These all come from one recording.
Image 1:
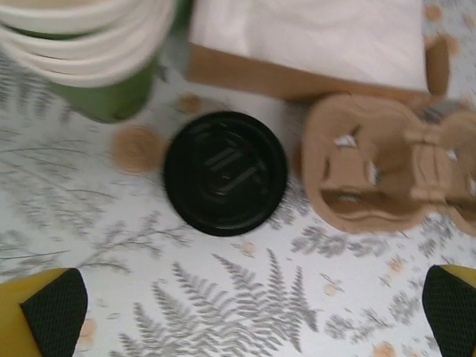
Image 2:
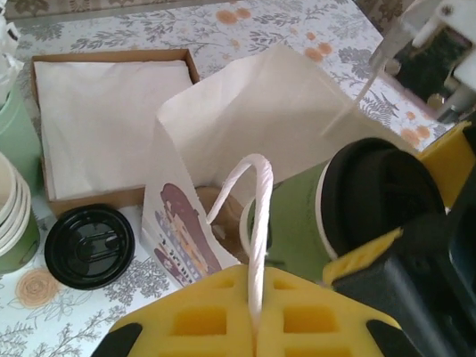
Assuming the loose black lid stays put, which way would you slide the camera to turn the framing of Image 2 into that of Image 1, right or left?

left

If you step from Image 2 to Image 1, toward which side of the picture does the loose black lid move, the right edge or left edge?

right edge

